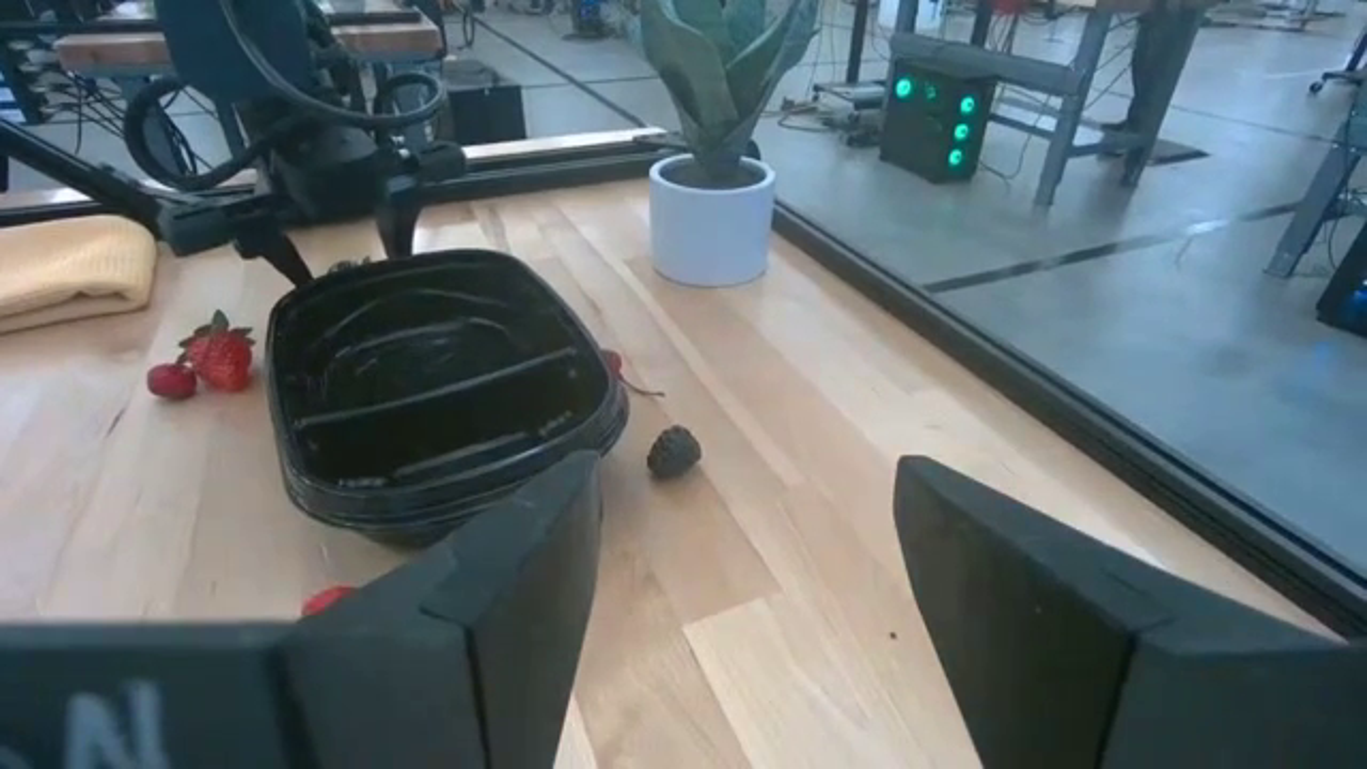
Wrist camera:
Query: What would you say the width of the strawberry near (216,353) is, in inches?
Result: 1.5
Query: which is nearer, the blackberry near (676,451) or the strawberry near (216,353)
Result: blackberry
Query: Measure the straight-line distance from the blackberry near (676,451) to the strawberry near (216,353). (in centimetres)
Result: 28.0
